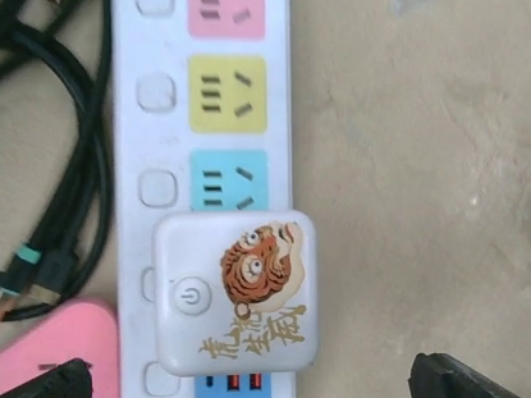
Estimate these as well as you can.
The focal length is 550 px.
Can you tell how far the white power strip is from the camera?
0.239m
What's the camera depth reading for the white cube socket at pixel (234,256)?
0.184m
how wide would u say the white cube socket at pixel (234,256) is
0.054m
